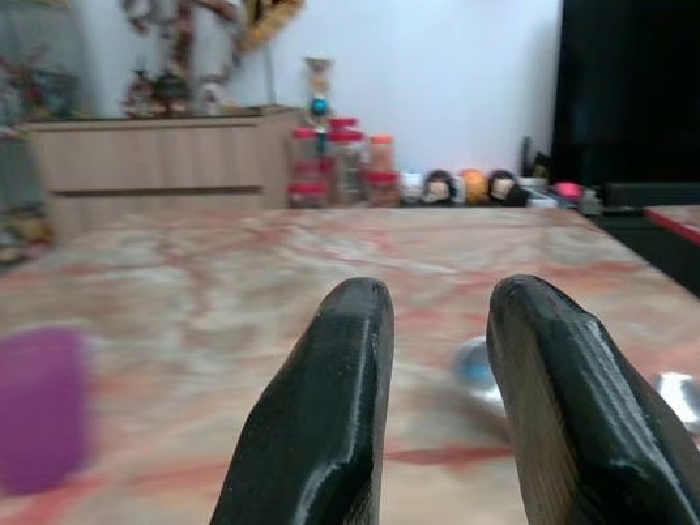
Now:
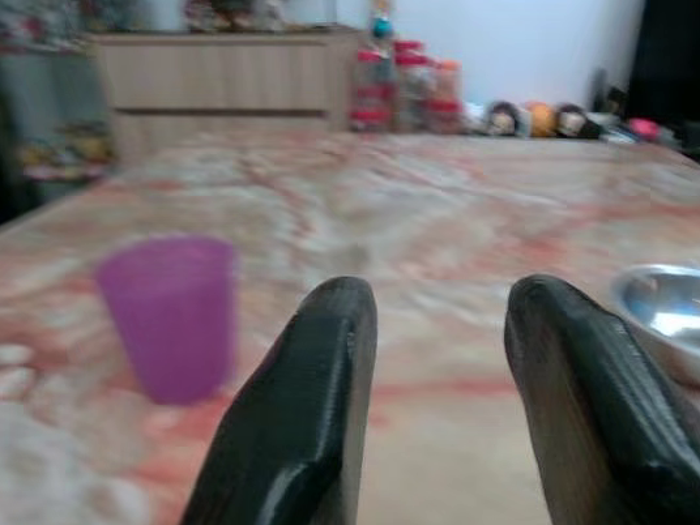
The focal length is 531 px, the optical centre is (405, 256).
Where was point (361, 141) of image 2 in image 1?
[285, 217]
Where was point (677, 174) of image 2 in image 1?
[574, 237]
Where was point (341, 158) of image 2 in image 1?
[261, 235]
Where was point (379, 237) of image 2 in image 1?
[273, 313]
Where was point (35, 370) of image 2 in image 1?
out of view
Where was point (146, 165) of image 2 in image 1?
[66, 250]
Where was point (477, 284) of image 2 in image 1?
hidden
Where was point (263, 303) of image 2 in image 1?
[141, 386]
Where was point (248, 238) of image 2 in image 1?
[147, 320]
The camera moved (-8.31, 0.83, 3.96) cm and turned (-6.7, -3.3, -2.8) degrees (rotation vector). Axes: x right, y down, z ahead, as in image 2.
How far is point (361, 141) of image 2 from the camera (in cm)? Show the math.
In image 1: (285, 217)
Lens distortion: small
Without the rotation = (285, 217) rotated by (6.7, 3.3, 2.8) degrees = (319, 149)
Parallax in x = 319 - 361 = -42 px
Pixels from centre = 319 - 405 = -86 px
Depth = (focal length * move right - pixels from centre * move ahead) / parallax = (531 * (-8.31) - (-86) * 3.96) / (-42) = (-4412.61 - (-340.56)) / (-42) = -4072.05 / (-42) = 97.0 cm
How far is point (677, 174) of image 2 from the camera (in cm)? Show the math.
In image 1: (574, 237)
Lens distortion: small
Without the rotation = (574, 237) rotated by (6.7, 3.3, 2.8) degrees = (613, 183)
Parallax in x = 613 - 677 = -64 px
Pixels from centre = 613 - 405 = 208 px
Depth = (focal length * move right - pixels from centre * move ahead) / parallax = (531 * (-8.31) - 208 * 3.96) / (-64) = (-4412.61 - 823.68) / (-64) = -5236.29 / (-64) = 81.8 cm
